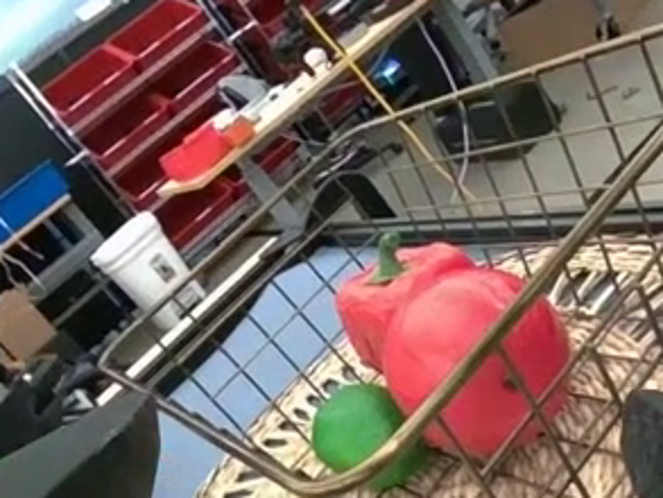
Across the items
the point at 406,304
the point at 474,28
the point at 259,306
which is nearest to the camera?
the point at 406,304

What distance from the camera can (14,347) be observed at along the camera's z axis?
11.969ft

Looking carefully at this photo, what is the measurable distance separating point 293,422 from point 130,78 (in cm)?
388.3

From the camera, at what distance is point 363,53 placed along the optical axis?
267.1 centimetres

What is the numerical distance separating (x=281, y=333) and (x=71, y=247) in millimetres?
3585

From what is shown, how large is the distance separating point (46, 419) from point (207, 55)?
3923 mm

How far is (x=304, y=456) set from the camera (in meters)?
0.437

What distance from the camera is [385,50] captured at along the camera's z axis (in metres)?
3.375

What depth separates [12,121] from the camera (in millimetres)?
3968

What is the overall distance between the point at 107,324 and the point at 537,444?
153.18 inches

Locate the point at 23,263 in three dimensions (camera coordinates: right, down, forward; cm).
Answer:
(-164.4, 8.0, 386.4)

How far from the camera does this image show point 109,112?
157.06 inches

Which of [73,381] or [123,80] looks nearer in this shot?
[73,381]

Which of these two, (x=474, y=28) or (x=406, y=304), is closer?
(x=406, y=304)

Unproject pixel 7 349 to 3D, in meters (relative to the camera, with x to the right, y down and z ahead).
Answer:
(-1.639, 0.510, 3.634)

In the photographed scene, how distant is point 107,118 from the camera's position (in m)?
4.032

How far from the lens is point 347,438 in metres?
0.338

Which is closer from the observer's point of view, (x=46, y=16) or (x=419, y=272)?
(x=419, y=272)

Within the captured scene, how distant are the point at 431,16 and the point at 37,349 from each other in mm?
2498

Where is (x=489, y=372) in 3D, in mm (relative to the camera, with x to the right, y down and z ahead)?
(64, 50, 294)

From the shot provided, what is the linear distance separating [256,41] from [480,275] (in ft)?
13.631

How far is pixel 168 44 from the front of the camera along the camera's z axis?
411.1cm

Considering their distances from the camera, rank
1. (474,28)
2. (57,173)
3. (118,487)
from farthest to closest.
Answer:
(57,173) > (474,28) > (118,487)
